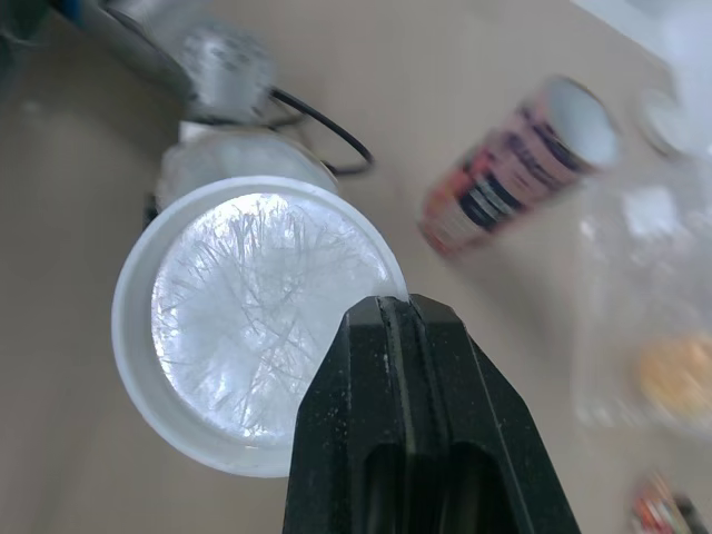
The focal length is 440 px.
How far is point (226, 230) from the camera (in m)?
0.111
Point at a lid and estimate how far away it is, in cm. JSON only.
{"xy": [258, 280], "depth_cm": 11.2}
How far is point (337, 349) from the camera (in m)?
0.073
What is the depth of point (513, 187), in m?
0.300
